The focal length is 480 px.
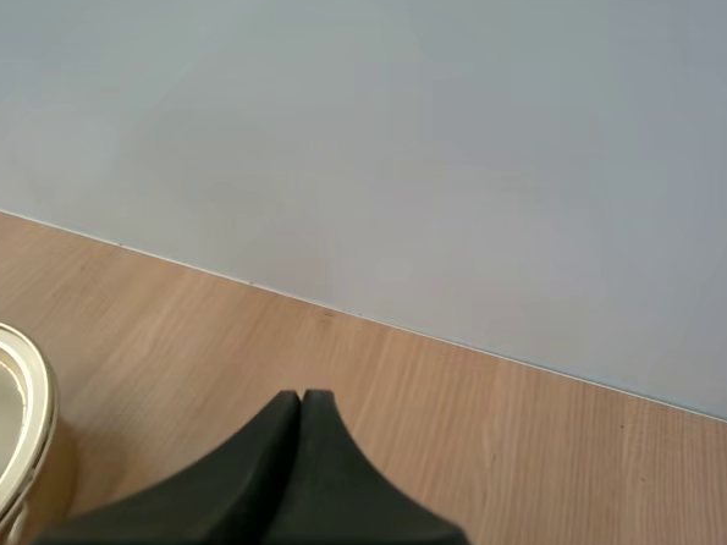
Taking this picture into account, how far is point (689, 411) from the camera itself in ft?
0.996

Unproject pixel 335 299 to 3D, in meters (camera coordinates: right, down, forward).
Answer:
(-0.022, 0.021, 0.363)

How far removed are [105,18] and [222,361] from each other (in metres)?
0.222

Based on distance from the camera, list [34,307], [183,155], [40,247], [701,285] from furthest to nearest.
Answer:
[40,247], [34,307], [183,155], [701,285]

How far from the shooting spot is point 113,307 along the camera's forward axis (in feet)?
1.242

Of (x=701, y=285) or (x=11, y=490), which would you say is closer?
(x=11, y=490)

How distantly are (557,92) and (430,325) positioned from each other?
0.186m

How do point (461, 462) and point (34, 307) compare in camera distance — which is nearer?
point (461, 462)

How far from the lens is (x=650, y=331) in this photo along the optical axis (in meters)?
0.271

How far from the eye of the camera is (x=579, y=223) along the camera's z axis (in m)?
0.239

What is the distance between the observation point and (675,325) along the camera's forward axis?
26.2 cm

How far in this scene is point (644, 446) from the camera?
28.9 cm

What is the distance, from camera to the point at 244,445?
84 millimetres

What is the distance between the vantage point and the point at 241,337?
0.354 metres

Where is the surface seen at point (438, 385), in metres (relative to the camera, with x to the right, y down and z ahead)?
(0.051, 0.077, 0.323)

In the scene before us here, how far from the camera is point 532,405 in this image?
1.019 feet

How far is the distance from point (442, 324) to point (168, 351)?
20.3 centimetres

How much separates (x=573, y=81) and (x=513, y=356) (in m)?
0.195

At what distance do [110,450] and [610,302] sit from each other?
318 millimetres

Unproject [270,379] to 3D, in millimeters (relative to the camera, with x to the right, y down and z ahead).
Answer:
(-65, 75, 329)

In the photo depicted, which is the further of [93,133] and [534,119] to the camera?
[93,133]

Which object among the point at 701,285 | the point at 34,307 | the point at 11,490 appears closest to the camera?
the point at 11,490

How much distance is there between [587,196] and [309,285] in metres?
0.206
